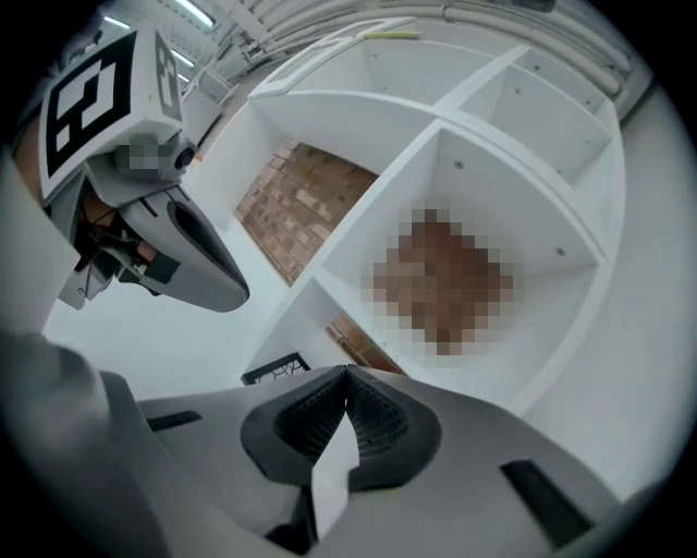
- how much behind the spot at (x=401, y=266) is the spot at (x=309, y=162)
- 14.5 cm behind.
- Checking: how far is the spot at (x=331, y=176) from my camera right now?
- That's 56.1 cm.
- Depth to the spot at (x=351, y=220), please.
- 17.6 cm or so.
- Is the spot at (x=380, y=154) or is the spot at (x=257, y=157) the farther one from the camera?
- The spot at (x=257, y=157), I'd say.
